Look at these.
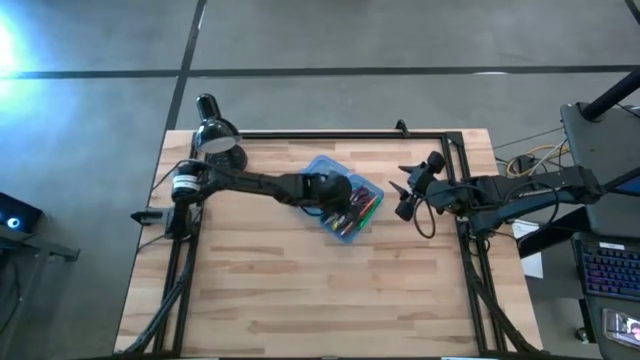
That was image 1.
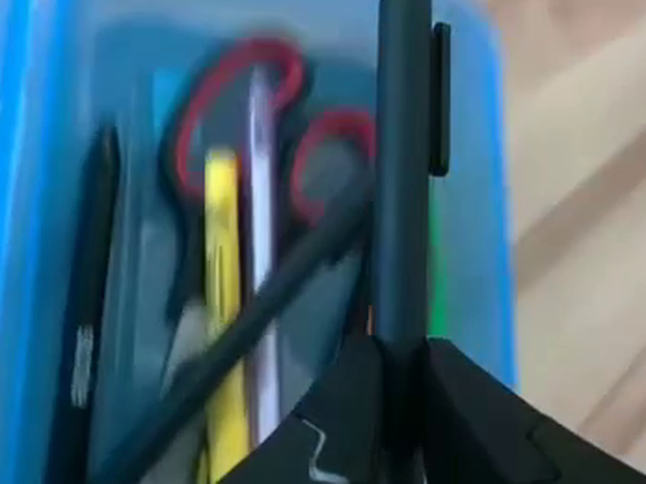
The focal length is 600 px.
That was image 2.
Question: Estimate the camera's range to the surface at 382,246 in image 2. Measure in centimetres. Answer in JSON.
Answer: {"answer_cm": 10.1}

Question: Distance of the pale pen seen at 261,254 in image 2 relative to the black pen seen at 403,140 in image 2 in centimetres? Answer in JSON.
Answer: {"answer_cm": 8.9}

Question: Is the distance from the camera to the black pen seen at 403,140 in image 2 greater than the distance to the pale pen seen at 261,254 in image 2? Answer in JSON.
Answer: {"answer": false}

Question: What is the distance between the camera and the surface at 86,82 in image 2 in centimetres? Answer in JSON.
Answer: {"answer_cm": 19.3}

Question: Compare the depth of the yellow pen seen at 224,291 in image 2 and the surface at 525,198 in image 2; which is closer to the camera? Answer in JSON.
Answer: {"answer": "yellow pen seen at 224,291 in image 2"}

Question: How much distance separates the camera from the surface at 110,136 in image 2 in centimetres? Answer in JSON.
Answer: {"answer_cm": 18.8}

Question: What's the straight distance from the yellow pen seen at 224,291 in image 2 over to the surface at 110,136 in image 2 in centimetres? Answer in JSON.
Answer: {"answer_cm": 6.0}

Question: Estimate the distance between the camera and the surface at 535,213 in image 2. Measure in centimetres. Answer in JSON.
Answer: {"answer_cm": 25.3}

